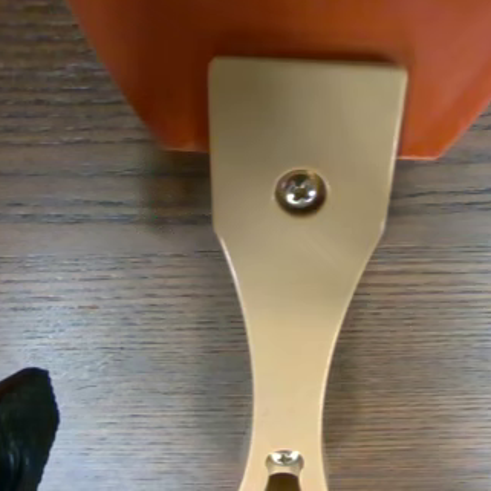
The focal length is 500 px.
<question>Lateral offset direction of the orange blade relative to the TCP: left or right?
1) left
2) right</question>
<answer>2) right</answer>
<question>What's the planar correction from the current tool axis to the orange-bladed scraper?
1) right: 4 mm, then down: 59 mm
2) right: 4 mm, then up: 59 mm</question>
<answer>2) right: 4 mm, then up: 59 mm</answer>
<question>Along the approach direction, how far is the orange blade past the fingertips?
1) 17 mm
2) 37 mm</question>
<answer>1) 17 mm</answer>
